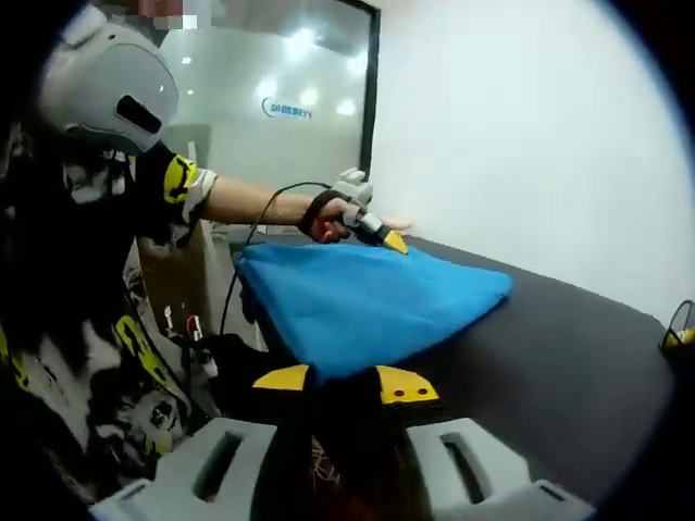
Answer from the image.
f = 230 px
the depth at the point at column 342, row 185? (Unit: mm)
397mm
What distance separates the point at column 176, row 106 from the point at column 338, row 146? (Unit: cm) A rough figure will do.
81cm
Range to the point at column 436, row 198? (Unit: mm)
818mm
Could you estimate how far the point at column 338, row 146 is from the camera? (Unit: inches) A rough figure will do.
41in
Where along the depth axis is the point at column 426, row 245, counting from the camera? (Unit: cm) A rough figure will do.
72cm
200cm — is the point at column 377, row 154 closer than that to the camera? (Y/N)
Y
